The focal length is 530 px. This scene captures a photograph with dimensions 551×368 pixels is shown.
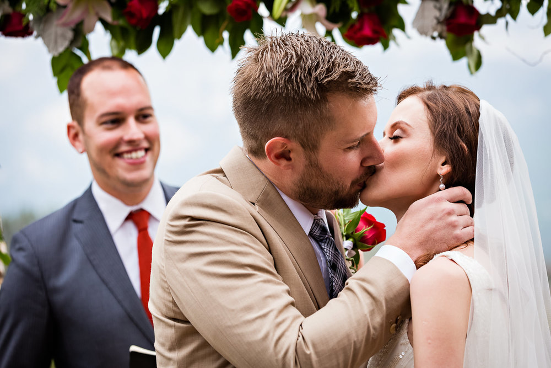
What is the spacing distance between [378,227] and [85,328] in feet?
4.74

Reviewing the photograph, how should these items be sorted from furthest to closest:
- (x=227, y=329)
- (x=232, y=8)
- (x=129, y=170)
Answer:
(x=129, y=170) → (x=232, y=8) → (x=227, y=329)

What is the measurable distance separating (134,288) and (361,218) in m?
1.17

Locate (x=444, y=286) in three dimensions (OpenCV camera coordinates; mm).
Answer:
(497, 299, 1549)

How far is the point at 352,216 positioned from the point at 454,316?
2.83ft

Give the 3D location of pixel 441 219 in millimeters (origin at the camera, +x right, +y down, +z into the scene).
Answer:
(523, 111, 1669)

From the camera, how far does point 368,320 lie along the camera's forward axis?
4.70ft

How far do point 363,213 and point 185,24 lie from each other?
1170mm

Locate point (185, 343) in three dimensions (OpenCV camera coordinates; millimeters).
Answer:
(-277, 492, 1633)

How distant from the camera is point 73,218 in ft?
8.98

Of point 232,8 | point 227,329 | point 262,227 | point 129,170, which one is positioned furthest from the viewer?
point 129,170

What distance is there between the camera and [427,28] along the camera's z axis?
88.8 inches

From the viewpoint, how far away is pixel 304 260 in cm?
174

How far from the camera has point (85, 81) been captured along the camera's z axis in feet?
8.98

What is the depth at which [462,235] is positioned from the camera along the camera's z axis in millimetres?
1684

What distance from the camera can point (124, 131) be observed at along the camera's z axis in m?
2.79

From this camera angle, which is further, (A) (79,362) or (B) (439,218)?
(A) (79,362)

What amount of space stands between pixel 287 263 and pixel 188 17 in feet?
4.28

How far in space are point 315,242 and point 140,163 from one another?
1289 millimetres

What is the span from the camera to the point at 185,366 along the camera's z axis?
1.63m

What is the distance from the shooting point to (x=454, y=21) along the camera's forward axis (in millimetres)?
2246

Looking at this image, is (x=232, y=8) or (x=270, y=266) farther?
(x=232, y=8)

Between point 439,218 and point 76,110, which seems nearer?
point 439,218
